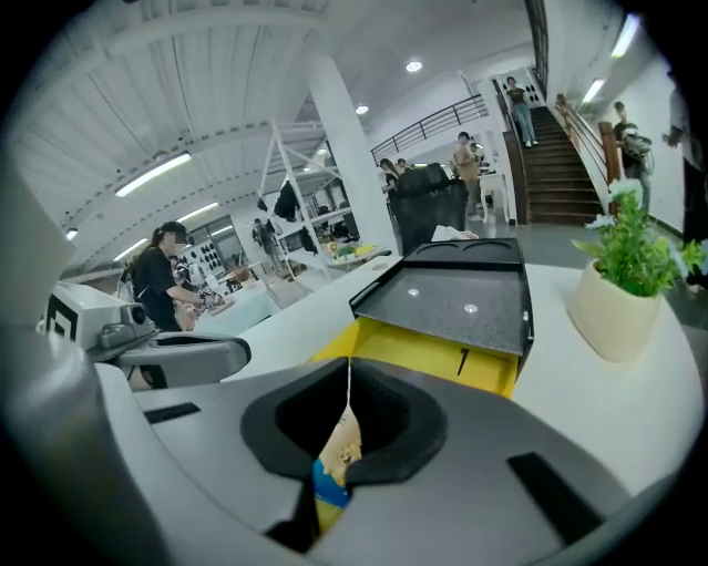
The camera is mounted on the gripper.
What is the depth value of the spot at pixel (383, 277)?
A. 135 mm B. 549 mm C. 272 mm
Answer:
C
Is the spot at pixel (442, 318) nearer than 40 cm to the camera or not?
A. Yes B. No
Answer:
A
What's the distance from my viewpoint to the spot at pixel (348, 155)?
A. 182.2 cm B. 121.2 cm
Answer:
B
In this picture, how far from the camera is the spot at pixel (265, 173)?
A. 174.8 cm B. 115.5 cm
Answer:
A
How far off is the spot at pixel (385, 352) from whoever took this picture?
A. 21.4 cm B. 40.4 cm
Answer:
A
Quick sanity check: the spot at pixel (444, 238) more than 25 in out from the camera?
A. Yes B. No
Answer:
A
